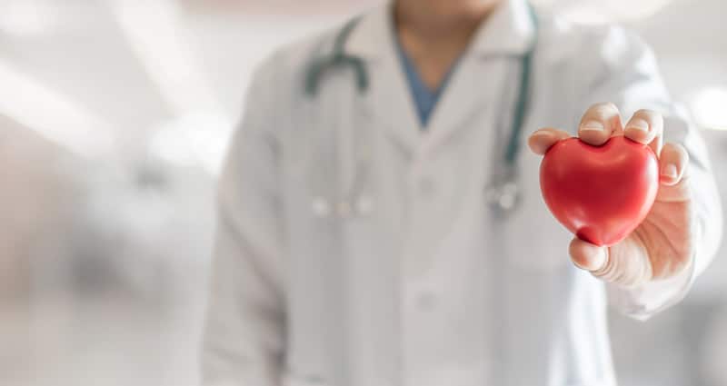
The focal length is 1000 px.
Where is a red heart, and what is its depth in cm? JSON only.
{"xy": [600, 187], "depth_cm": 62.2}
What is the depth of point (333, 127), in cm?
91.5
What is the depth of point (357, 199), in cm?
89.3
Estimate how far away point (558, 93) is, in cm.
84.2
